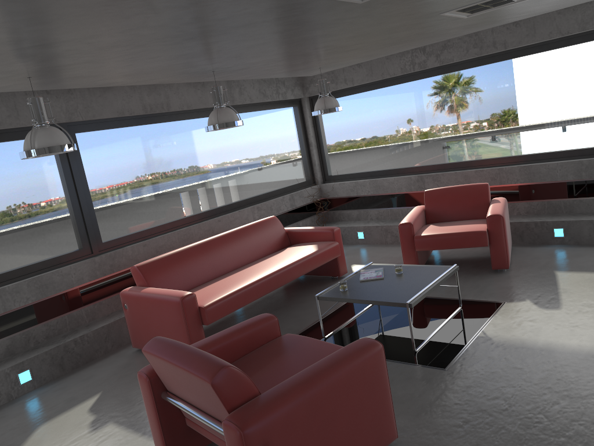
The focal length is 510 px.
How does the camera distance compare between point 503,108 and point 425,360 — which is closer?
point 425,360

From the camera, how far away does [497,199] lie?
249 inches

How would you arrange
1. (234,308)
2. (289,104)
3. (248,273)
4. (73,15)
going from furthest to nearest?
(289,104)
(248,273)
(234,308)
(73,15)

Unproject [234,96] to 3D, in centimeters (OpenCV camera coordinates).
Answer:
(-91, -182, 741)

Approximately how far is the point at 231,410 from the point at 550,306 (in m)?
3.33

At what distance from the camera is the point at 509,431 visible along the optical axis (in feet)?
9.88

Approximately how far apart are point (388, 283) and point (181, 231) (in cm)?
304

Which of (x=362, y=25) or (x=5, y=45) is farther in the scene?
(x=362, y=25)

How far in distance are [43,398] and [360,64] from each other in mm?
6076

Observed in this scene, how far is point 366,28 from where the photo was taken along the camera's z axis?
13.8 ft

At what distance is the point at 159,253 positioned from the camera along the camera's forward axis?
636 centimetres

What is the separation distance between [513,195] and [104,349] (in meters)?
5.45

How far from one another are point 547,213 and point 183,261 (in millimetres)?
4677

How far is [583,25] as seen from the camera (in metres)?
5.97

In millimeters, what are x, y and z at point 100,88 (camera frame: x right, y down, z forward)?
(-2222, -1520, 5822)

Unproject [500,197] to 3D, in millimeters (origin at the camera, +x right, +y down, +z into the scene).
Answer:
(2791, -353, 7041)

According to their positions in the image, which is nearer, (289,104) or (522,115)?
(522,115)

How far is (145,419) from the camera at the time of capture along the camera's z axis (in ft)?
12.9

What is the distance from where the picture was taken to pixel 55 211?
555 cm

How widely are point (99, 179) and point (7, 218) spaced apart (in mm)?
1097

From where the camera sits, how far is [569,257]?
5.81 m

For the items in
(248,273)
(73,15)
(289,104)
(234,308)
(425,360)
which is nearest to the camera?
(73,15)

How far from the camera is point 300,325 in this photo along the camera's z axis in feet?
17.2
